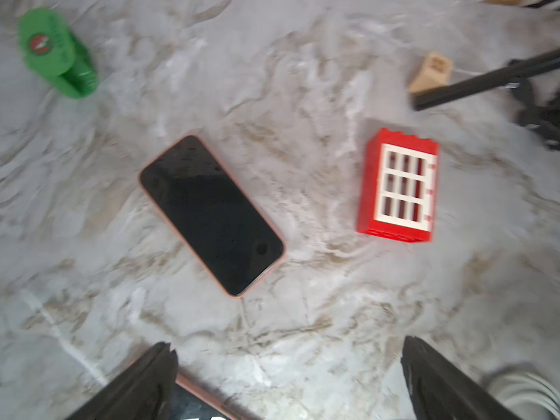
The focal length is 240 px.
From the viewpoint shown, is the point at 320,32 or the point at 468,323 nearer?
the point at 468,323

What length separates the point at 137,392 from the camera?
7.3 centimetres

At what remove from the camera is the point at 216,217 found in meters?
0.228

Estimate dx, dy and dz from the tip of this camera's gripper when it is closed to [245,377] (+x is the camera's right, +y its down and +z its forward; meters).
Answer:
(-0.036, 0.094, 0.124)

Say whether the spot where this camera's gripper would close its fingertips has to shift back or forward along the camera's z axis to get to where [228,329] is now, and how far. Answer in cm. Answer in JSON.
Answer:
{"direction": "forward", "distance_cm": 13.0}

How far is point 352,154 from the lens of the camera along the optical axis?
0.857 ft

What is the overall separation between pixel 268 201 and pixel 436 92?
214 millimetres

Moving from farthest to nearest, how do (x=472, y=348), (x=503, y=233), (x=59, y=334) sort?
(x=503, y=233) > (x=472, y=348) > (x=59, y=334)

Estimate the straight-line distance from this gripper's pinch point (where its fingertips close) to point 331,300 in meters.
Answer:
0.153

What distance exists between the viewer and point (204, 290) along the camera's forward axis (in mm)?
227

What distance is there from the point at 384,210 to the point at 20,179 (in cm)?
34.3

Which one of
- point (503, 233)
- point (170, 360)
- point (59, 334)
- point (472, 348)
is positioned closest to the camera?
point (170, 360)

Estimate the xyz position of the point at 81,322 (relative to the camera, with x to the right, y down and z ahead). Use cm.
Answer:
(-17.8, 9.5, 21.6)

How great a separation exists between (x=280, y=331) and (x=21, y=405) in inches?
8.90

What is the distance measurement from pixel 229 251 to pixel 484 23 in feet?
1.377

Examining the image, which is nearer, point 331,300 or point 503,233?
point 331,300

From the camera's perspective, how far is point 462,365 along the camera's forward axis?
23.4 cm

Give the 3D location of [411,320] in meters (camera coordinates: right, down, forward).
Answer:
(0.138, 0.109, 0.237)

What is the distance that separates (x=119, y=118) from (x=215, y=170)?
11.2 cm

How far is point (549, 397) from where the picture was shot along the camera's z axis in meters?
0.236

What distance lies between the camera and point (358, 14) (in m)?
0.291

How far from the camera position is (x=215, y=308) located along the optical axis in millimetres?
225

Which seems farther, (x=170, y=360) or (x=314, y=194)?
(x=314, y=194)

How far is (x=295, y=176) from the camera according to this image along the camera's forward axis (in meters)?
0.252

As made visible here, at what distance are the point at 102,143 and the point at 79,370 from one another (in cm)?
19.6

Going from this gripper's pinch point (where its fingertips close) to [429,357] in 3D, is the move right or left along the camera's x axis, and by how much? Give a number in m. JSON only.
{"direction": "right", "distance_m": 0.046}

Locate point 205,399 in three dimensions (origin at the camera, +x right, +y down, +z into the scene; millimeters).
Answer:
(-65, 156, 204)
